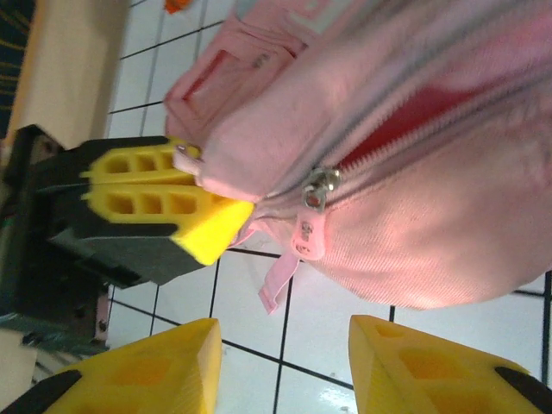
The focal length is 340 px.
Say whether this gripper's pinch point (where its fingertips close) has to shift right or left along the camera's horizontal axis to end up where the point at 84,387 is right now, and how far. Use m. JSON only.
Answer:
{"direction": "left", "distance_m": 0.036}

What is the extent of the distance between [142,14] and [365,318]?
66.3 cm

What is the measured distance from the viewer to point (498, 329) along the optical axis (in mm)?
237

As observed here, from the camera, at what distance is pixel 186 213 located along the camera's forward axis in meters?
0.142

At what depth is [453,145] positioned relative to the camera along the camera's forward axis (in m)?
0.098

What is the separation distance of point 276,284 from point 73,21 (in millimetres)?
614

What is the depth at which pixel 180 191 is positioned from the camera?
0.142 meters

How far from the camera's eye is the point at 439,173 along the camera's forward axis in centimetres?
10.1

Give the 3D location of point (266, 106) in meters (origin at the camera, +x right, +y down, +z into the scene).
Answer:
(-0.003, -0.030, 0.099)

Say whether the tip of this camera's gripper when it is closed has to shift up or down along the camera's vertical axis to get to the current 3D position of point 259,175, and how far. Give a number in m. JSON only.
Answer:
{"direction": "up", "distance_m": 0.046}

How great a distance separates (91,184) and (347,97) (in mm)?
109

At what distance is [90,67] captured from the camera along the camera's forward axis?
0.636 meters

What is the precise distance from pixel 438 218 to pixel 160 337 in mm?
89

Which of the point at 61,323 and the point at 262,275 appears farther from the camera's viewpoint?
the point at 262,275

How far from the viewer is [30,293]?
0.121m

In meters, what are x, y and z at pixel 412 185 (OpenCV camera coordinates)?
(0.042, -0.008, 0.104)

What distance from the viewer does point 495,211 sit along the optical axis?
10.6 cm

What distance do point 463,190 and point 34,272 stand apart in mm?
151

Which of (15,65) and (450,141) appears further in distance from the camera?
(15,65)

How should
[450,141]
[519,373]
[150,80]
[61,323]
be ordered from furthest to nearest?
[150,80], [61,323], [450,141], [519,373]

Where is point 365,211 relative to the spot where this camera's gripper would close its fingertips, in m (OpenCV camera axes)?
(0.028, -0.034, 0.020)

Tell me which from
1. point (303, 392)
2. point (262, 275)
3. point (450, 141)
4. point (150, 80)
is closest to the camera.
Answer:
point (450, 141)

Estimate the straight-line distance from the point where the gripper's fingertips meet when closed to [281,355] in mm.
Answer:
257

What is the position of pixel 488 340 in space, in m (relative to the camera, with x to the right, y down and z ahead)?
(0.151, 0.092, 0.239)

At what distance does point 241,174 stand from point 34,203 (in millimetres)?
87

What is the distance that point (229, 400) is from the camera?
35.2 cm
